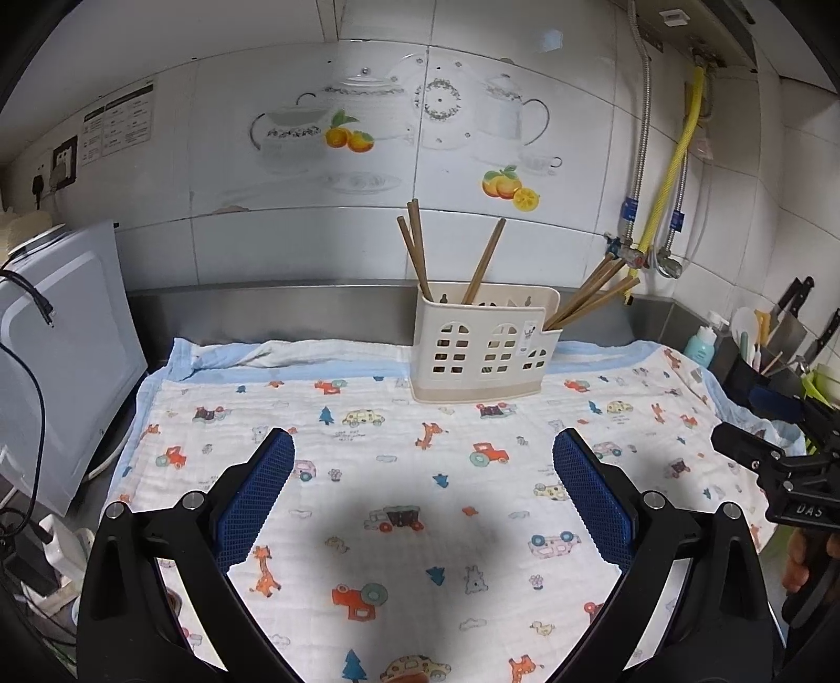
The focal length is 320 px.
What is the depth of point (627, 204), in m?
0.455
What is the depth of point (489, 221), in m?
0.461
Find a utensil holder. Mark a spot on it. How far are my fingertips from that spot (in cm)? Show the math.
Where the fingertips would meet: pixel (422, 424), depth ≈ 13.1 cm
Utensil holder: pixel (488, 349), depth ≈ 38.6 cm
Ahead = object depth - fingertip depth = 38.6 - 13.1 = 25.5 cm
Right of the fingertips ≈ 7.9 cm
Down from the fingertips ≈ -2.3 cm
Total distance = √(ahead² + right² + down²) = √(25.5² + 7.9² + (-2.3)²) = 26.8 cm
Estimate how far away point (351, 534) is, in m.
0.248
